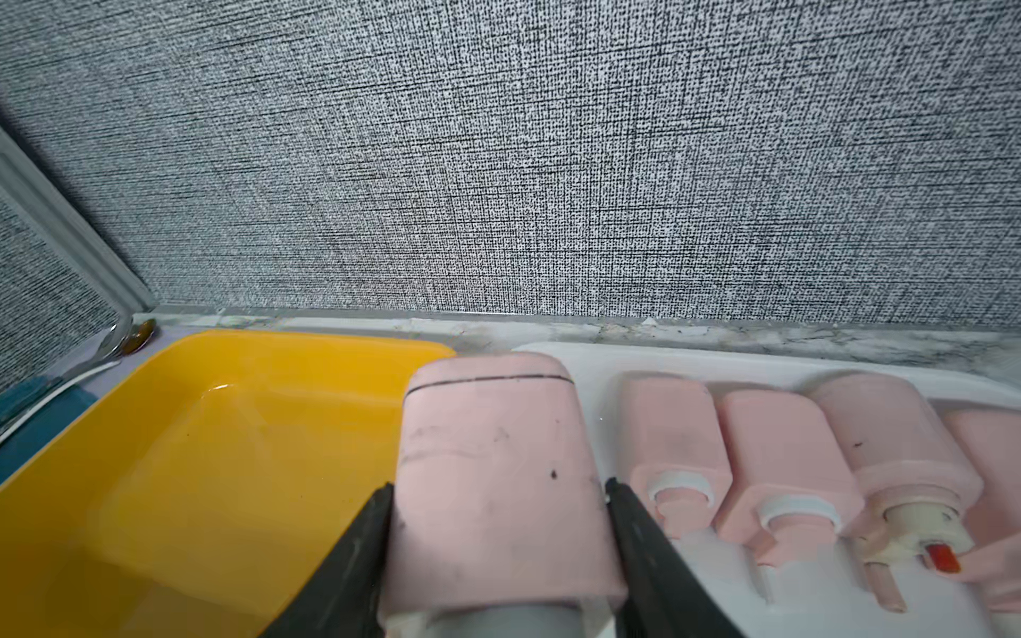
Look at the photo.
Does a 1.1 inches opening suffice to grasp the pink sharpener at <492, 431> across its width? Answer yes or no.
No.
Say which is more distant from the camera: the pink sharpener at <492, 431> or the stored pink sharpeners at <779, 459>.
The stored pink sharpeners.
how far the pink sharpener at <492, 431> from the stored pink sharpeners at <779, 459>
Approx. 8.0 inches.
